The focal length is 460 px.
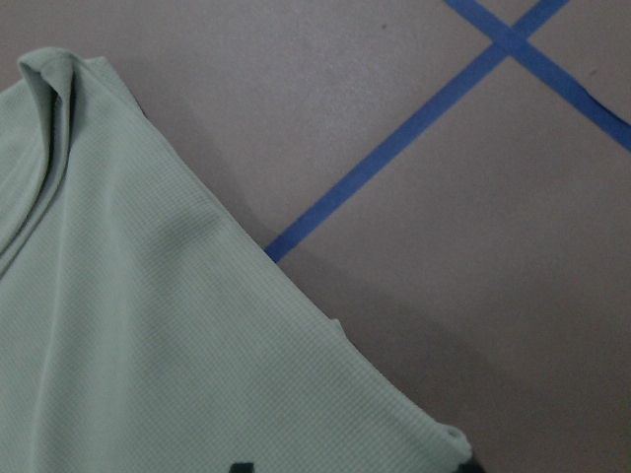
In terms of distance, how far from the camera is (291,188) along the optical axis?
23.1 cm

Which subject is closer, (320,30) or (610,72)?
(610,72)

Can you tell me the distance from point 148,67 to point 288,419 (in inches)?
8.33

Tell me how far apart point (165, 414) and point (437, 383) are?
0.12m

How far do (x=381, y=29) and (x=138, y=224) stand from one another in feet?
0.53

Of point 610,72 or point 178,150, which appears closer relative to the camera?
point 610,72

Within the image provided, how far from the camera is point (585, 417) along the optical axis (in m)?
0.18

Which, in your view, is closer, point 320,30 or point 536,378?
point 536,378

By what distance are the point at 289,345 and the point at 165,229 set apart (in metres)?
0.09

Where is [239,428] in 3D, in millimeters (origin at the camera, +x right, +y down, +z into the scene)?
(-34, 86, 202)

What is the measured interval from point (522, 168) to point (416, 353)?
9.5 centimetres

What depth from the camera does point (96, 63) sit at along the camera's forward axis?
10.34 inches

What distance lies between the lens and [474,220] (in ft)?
0.67

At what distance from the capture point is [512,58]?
21.4 centimetres

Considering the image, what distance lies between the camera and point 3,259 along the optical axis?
0.27 m

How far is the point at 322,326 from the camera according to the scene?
0.20 metres

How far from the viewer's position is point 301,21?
0.25 metres

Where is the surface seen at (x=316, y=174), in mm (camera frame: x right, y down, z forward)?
(0, -30, 229)

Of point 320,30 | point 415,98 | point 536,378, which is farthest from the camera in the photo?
point 320,30

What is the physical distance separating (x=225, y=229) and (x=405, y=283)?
3.58 inches

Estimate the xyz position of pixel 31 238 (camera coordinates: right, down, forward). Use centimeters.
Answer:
(-16.7, 0.2, 26.6)

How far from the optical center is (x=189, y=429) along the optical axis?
208mm

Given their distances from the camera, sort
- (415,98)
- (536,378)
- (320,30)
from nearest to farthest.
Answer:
(536,378) → (415,98) → (320,30)
